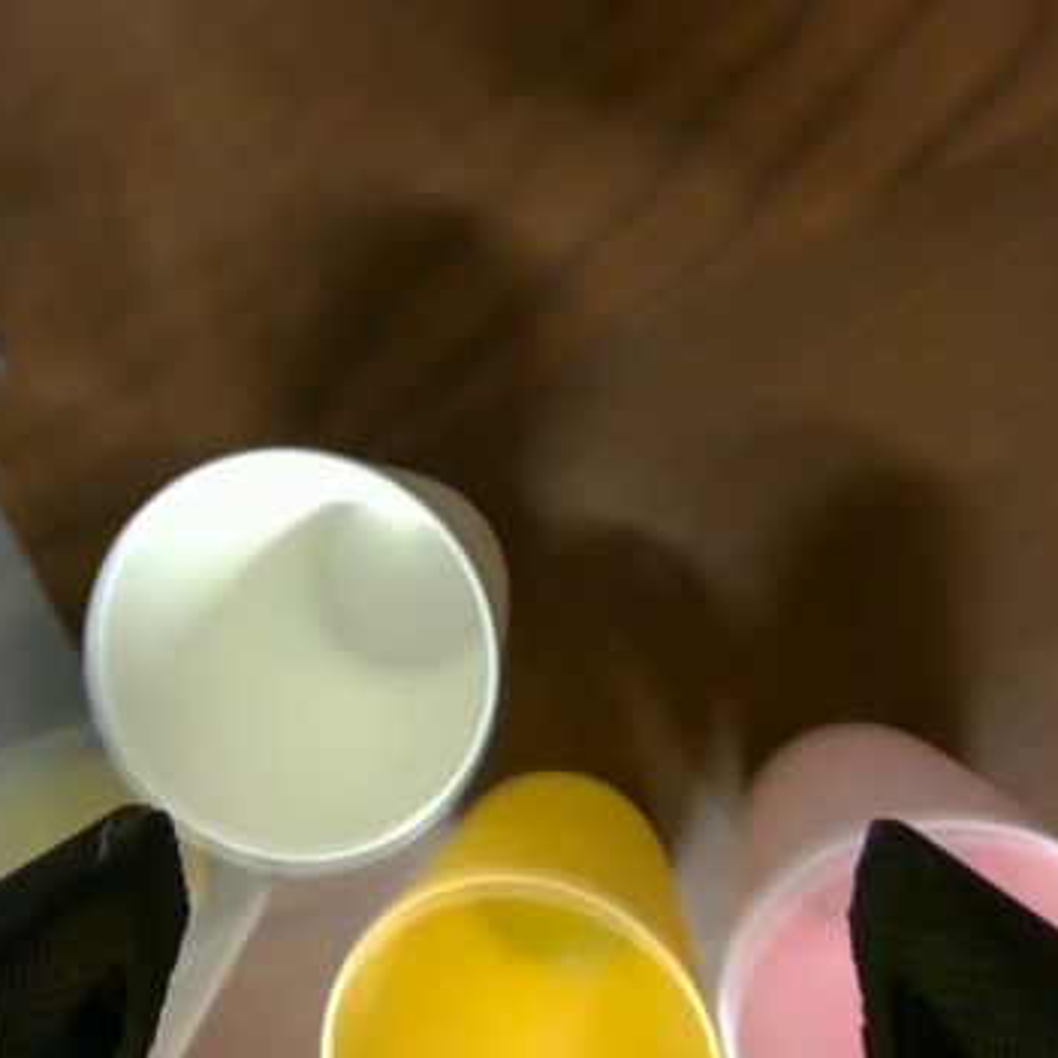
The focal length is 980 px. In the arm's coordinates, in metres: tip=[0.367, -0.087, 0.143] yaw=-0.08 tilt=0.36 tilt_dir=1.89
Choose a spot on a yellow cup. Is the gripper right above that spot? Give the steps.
Yellow cup: pixel (516, 981)
Going straight down, the gripper lands at: (598, 618)
Error right in the picture ≈ -0.019 m
Error up in the picture ≈ -0.095 m
Picture right, in the arm's axes = (cos(yaw), sin(yaw)) = (cos(-0.08), sin(-0.08)) = (0.997, -0.080)
Picture up, in the arm's axes = (-sin(yaw), cos(yaw)) = (0.080, 0.997)
Move = error right · picture right + error up · picture up = -0.019 · (0.997, -0.080) + (-0.095) · (0.080, 0.997) = (-0.027, -0.093) m
Target = tip + move = (0.367, -0.087) + (-0.027, -0.093) = (0.340, -0.180) m
Length of the move = √((-0.027)² + (-0.093)²) = 0.097 m
Lined up (within 0.02 m)? 0.097 ≥ 0.02, so no
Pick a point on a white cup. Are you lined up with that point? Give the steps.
White cup: pixel (293, 631)
Going straight down, the gripper lands at: (598, 618)
Error right in the picture ≈ -0.075 m
Error up in the picture ≈ -0.002 m
Picture right, in the arm's axes = (cos(yaw), sin(yaw)) = (cos(-0.08), sin(-0.08)) = (0.997, -0.080)
Picture up, in the arm's axes = (-sin(yaw), cos(yaw)) = (0.080, 0.997)
Move = error right · picture right + error up · picture up = -0.075 · (0.997, -0.080) + (-0.002) · (0.080, 0.997) = (-0.075, 0.004) m
Target = tip + move = (0.367, -0.087) + (-0.075, 0.004) = (0.292, -0.083) m
Length of the move = √((-0.075)² + 0.004²) = 0.075 m
Lined up (within 0.02 m)? 0.075 ≥ 0.02, so no
